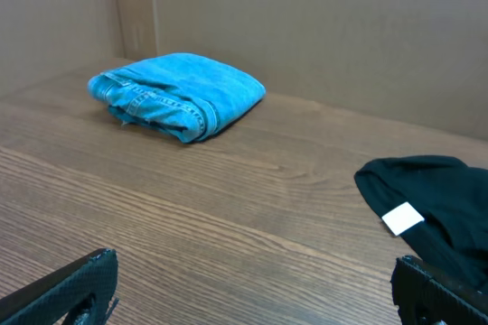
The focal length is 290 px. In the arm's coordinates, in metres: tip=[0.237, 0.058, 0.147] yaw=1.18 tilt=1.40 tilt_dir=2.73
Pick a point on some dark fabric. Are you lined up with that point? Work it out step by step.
Dark fabric: pixel (478, 238)
Going straight down, the gripper lands: below the picture
Offset right in the picture: about 0.247 m
Offset up in the picture: about 0.143 m
Picture right, in the arm's axes = (cos(yaw), sin(yaw)) = (cos(1.18), sin(1.18)) = (0.381, 0.925)
Picture up, in the arm's axes = (-sin(yaw), cos(yaw)) = (-0.925, 0.381)
Move = offset right * picture right + offset up * picture up = 0.247 * (0.381, 0.925) + 0.143 * (-0.925, 0.381) = (-0.038, 0.283) m
New position = tip + move = (0.237, 0.058) + (-0.038, 0.283) = (0.199, 0.341) m
Distance to move = sqrt((-0.038)^2 + 0.283^2) = 0.286 m
Lined up (within 0.02 m)? 0.286 >= 0.02, so no
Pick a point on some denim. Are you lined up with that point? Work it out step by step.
Denim: pixel (179, 94)
Going straight down, the gripper lands: below the picture
Offset right in the picture: about -0.103 m
Offset up in the picture: about 0.346 m
Picture right, in the arm's axes = (cos(yaw), sin(yaw)) = (cos(1.18), sin(1.18)) = (0.381, 0.925)
Picture up, in the arm's axes = (-sin(yaw), cos(yaw)) = (-0.925, 0.381)
Move = offset right * picture right + offset up * picture up = -0.103 * (0.381, 0.925) + 0.346 * (-0.925, 0.381) = (-0.359, 0.037) m
New position = tip + move = (0.237, 0.058) + (-0.359, 0.037) = (-0.122, 0.095) m
Distance to move = sqrt((-0.359)^2 + 0.037^2) = 0.361 m
Lined up (within 0.02 m)? 0.361 >= 0.02, so no
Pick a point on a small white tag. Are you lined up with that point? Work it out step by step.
Small white tag: pixel (402, 218)
Going straight down, the gripper lands: below the picture
Offset right in the picture: about 0.186 m
Offset up in the picture: about 0.179 m
Picture right, in the arm's axes = (cos(yaw), sin(yaw)) = (cos(1.18), sin(1.18)) = (0.381, 0.925)
Picture up, in the arm's axes = (-sin(yaw), cos(yaw)) = (-0.925, 0.381)
Move = offset right * picture right + offset up * picture up = 0.186 * (0.381, 0.925) + 0.179 * (-0.925, 0.381) = (-0.095, 0.240) m
New position = tip + move = (0.237, 0.058) + (-0.095, 0.240) = (0.142, 0.298) m
Distance to move = sqrt((-0.095)^2 + 0.240^2) = 0.258 m
Lined up (within 0.02 m)? 0.258 >= 0.02, so no
